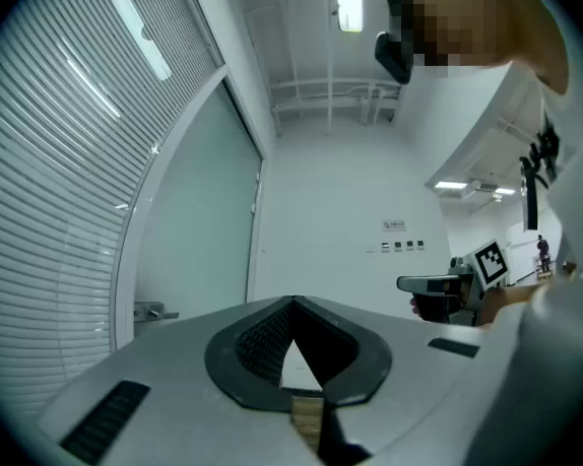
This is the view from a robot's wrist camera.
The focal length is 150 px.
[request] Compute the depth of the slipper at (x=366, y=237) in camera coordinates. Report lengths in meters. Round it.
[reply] I can't find the slipper in this picture.
[request] Tell me the distance from the camera to the handle at (x=153, y=313). Report lengths in meters. Round it.
[reply] 0.4 m.
